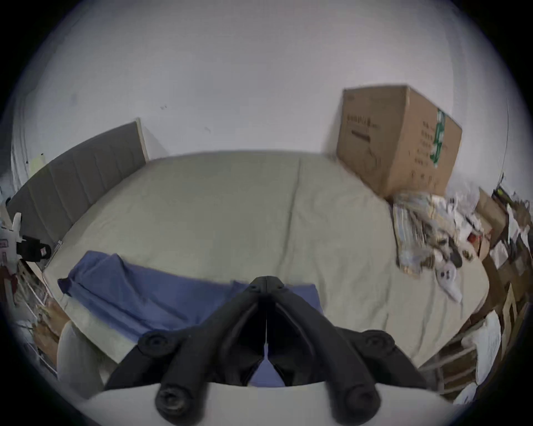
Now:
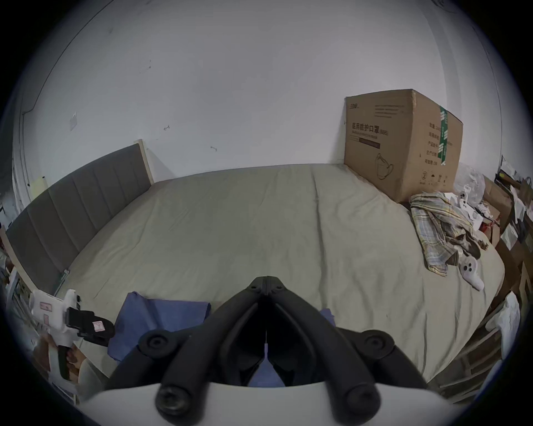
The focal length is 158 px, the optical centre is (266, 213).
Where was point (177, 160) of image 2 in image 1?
[172, 139]
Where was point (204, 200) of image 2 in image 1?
[191, 179]
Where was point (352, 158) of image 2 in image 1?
[343, 150]
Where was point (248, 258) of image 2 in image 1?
[218, 232]
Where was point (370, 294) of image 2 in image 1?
[328, 280]
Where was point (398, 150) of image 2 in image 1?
[387, 145]
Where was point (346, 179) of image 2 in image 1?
[333, 169]
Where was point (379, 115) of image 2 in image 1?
[373, 109]
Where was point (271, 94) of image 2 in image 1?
[267, 80]
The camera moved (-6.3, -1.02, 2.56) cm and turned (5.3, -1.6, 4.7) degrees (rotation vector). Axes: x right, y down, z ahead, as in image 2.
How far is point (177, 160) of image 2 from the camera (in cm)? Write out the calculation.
In image 1: (172, 139)
Lens distortion: too large to triangulate
Depth by eye ≈ 100.0 cm
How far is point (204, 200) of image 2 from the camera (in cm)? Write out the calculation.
In image 1: (191, 179)
Lens distortion: too large to triangulate
Depth by eye ≈ 65.4 cm
